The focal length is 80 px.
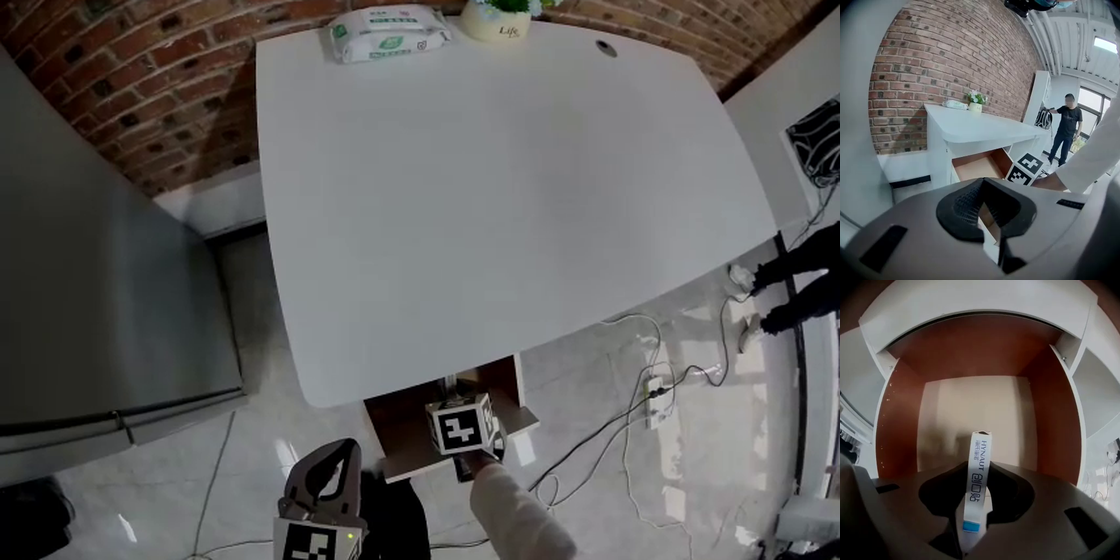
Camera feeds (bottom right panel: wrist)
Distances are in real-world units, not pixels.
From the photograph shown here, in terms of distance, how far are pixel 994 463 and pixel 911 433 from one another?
17.6 cm

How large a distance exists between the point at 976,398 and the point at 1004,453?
120 millimetres

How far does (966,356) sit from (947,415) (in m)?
0.119

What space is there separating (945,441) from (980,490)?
0.112 m

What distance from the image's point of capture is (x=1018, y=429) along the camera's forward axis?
15.0cm

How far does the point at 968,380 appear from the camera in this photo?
6.81 inches

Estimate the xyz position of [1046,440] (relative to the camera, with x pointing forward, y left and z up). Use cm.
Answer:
(11.8, -11.5, -3.6)

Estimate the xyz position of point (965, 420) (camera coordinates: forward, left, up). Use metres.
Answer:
(0.160, 0.028, -0.002)

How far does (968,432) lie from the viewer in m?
0.157

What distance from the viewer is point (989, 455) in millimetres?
89

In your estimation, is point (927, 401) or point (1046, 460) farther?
point (927, 401)

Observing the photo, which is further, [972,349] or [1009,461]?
[1009,461]

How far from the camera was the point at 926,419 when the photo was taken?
0.553 ft

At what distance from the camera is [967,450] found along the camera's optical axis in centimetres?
15.1

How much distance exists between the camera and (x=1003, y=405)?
0.521 ft

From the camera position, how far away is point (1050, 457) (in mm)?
104

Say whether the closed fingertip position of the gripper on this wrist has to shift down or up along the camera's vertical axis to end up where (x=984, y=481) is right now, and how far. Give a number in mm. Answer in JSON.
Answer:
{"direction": "down", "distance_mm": 19}

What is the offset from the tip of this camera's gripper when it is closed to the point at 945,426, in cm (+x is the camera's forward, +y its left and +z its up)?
(5.7, 6.6, 4.1)

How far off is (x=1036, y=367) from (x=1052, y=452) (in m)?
0.160

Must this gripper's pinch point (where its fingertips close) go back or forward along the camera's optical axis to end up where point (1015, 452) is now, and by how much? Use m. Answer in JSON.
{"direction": "forward", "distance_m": 0.037}

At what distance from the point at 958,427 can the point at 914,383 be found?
0.467 ft

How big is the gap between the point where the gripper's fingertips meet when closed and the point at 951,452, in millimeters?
70

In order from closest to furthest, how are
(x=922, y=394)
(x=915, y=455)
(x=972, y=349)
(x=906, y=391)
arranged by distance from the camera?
(x=972, y=349) < (x=906, y=391) < (x=915, y=455) < (x=922, y=394)

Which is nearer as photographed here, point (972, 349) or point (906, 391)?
point (972, 349)

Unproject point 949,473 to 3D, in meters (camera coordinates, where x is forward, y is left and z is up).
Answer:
(0.065, 0.028, -0.048)

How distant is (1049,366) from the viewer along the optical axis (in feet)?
0.310

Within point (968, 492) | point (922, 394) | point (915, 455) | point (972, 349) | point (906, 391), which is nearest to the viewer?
point (968, 492)
